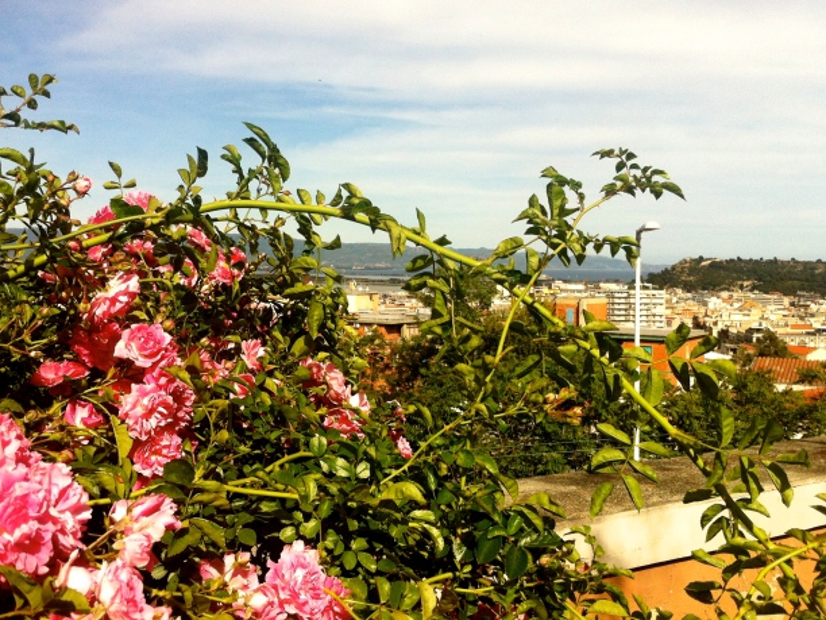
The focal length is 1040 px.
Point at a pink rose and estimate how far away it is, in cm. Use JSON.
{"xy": [142, 527], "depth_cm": 115.1}
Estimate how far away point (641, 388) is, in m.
1.264
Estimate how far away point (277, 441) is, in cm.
150.6
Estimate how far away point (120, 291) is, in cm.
142.0
